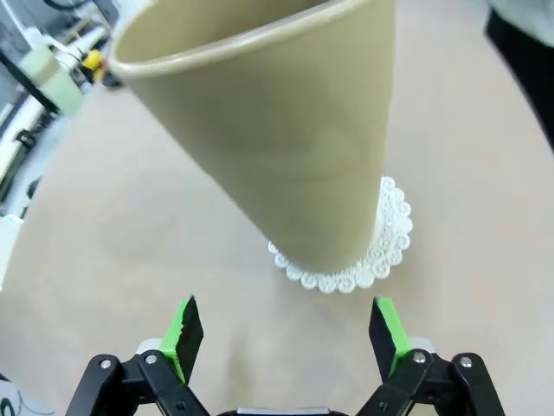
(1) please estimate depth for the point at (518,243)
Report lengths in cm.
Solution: 16.2
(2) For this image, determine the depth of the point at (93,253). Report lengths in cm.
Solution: 25.9
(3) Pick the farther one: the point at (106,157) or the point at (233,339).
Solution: point at (106,157)
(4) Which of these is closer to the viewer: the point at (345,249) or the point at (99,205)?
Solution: point at (345,249)
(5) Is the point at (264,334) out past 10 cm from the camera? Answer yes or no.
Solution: Yes
